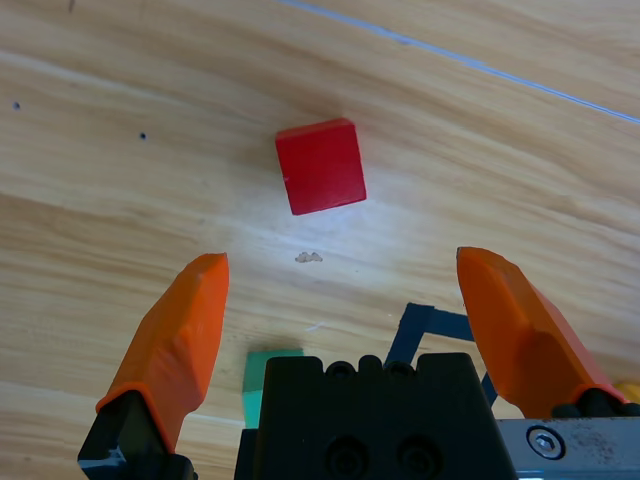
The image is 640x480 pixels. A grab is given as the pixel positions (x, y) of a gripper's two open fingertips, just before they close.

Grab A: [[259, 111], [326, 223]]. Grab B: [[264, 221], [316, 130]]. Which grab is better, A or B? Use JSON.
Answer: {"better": "A", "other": "finger_hits_object"}

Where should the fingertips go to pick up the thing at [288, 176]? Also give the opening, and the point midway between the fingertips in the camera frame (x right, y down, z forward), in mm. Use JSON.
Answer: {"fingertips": [[264, 174], [371, 151]], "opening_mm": 63, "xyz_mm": [0, -46, 226]}

